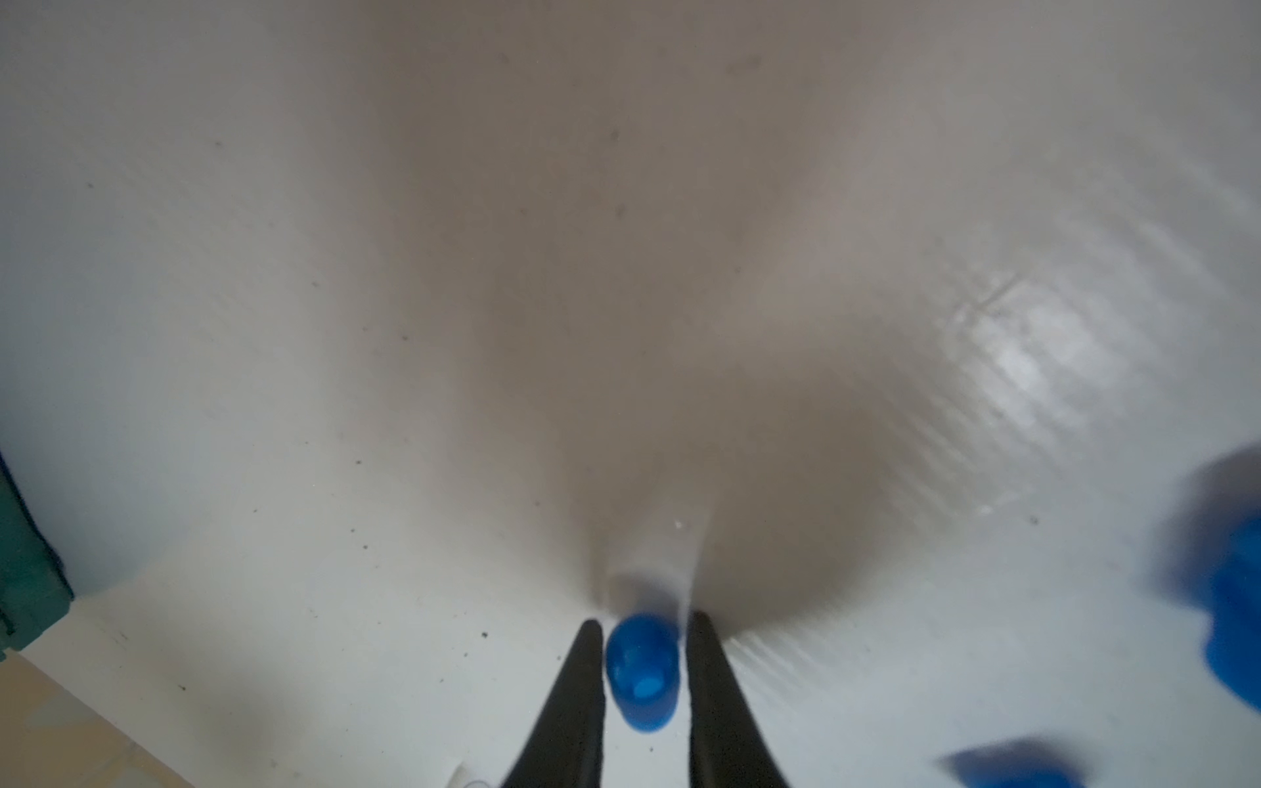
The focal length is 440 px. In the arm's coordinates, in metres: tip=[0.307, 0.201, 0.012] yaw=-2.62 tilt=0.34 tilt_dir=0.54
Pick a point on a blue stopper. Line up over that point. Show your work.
Blue stopper: pixel (641, 652)
Where the gripper would land: (660, 591)
Error right in the image ≈ -0.001 m
Error up in the image ≈ -0.008 m
Image right, in the arm's axes = (cos(yaw), sin(yaw)) = (cos(-2.62), sin(-2.62)) = (-0.867, -0.498)
Image up, in the arm's axes = (-sin(yaw), cos(yaw)) = (0.498, -0.867)
Move = error right × image right + error up × image up = -0.001 × (-0.867, -0.498) + (-0.008) × (0.498, -0.867) = (-0.003, 0.007) m
New position = tip + move = (0.307, 0.201) + (-0.003, 0.007) = (0.304, 0.208) m
Distance to move = √((-0.003)² + 0.007²) = 0.008 m
Lined up already (within 0.02 m)? 0.008 < 0.02, so yes
